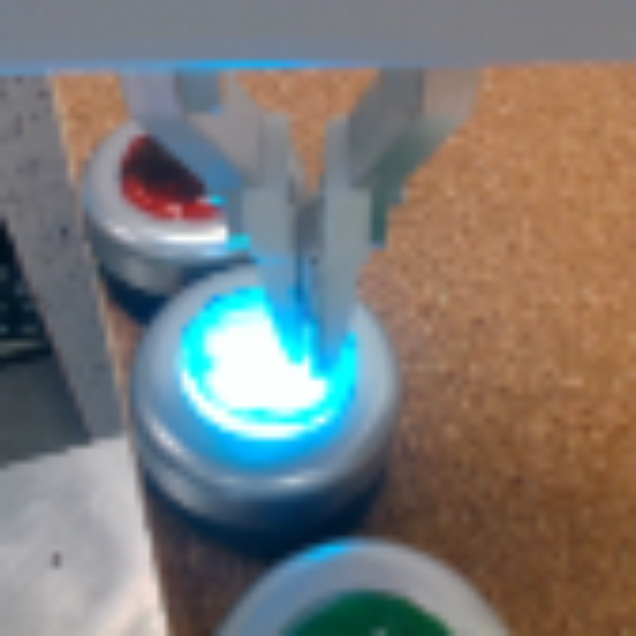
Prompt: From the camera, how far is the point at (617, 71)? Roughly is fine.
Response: 322 millimetres

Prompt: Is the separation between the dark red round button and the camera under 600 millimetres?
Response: yes

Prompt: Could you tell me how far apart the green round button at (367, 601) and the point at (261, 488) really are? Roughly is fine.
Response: 37 millimetres

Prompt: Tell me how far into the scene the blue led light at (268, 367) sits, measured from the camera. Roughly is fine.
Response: 184 millimetres

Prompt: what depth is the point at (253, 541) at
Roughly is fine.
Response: 203 millimetres

